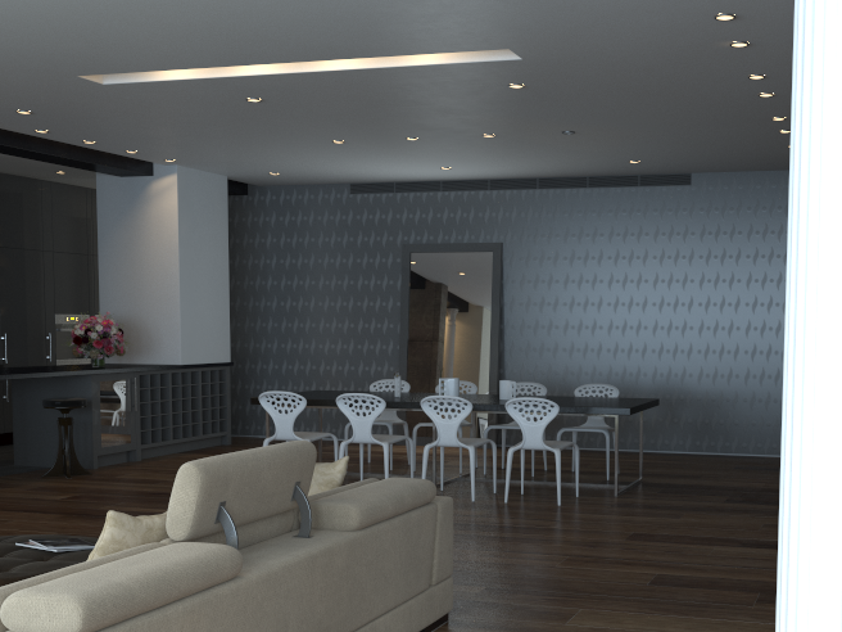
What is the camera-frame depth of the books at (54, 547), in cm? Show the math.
Opposite edges: (15, 543), (91, 550)
Actual size parallel to the image plane ~ 34.9 cm
Size in the image = sqrt((91 - 15)**2 + (550 - 543)**2) = 76 px
Focal length ~ 1140 px
Depth = focal length * actual size / size in the image = 1140 * 34.9 / 76 = 523.5 cm
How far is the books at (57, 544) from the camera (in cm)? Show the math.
Opposite edges: (21, 544), (93, 546)
Actual size parallel to the image plane ~ 32.7 cm
Size in the image = sqrt((93 - 21)**2 + (546 - 544)**2) = 72 px
Depth = focal length * actual size / size in the image = 1140 * 32.7 / 72 = 517.8 cm
